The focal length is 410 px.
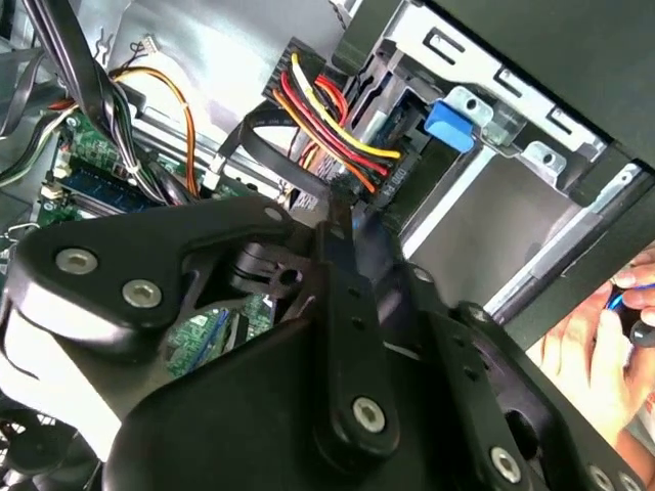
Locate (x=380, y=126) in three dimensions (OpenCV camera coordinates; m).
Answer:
(0.020, -0.042, 0.146)

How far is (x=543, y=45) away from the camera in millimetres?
111

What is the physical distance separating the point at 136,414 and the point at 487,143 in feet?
0.436

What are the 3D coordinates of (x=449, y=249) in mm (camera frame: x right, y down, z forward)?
(75, 3, 247)

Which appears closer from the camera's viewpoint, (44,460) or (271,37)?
(271,37)

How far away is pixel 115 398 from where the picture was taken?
0.203ft

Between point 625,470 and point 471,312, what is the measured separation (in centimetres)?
4.8

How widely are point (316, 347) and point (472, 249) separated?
0.169m

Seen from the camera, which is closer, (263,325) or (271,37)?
(271,37)

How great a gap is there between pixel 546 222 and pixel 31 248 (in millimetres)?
187

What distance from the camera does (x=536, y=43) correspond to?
0.111m

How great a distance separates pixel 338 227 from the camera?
123mm

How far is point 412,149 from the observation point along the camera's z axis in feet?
0.455

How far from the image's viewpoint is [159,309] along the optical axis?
0.220ft

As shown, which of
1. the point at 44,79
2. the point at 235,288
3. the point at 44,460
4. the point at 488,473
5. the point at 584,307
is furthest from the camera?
the point at 584,307

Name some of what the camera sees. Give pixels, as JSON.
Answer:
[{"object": "black disk wire connector", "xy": [343, 177]}]

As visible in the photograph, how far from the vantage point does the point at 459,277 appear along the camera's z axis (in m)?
0.225

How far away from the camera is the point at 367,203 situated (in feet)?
0.487
